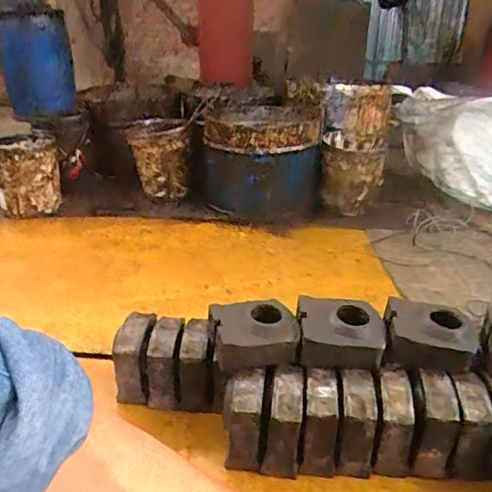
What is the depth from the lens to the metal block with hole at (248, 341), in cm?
109.0
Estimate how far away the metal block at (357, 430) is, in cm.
103.1
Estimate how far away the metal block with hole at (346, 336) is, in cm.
111.0
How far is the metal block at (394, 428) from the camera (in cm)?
103.6
